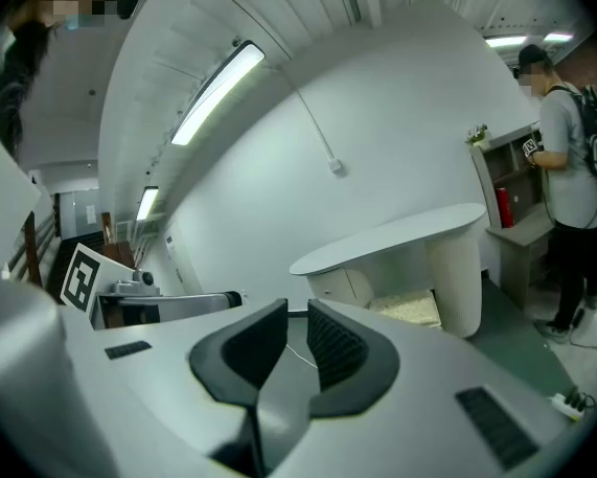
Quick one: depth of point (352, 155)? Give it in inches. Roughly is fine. 42 in.
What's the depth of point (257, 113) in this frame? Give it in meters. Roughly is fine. 1.31 m.
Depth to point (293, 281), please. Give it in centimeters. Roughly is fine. 168 cm.
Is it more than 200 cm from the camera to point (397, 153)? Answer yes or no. No.
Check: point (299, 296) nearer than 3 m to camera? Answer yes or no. Yes.
